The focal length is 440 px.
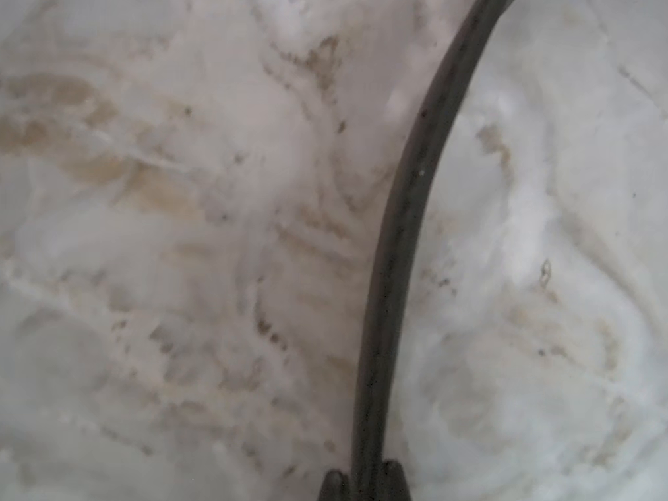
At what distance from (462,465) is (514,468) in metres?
0.011

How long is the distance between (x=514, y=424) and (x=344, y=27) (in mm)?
92

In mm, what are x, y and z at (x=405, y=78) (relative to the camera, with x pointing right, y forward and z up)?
(17, 101, 37)

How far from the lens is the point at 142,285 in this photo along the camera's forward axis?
9.9 centimetres

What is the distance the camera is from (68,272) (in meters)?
0.099

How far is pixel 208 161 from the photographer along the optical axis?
0.330 feet

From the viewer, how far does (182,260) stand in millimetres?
99

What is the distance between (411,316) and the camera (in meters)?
0.097

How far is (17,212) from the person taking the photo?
0.329 ft

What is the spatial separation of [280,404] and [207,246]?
0.036 metres

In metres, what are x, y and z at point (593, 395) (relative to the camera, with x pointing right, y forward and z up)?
(0.057, 0.096, -0.029)

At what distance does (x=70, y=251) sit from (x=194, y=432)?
46 mm

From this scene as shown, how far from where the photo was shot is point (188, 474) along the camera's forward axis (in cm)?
9.6

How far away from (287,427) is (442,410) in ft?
0.109

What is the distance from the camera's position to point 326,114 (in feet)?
0.332

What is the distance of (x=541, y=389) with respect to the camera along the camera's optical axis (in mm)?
96

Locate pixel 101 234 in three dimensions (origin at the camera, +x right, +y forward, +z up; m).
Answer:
(-0.051, 0.100, 0.003)

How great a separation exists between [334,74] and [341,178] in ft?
0.076
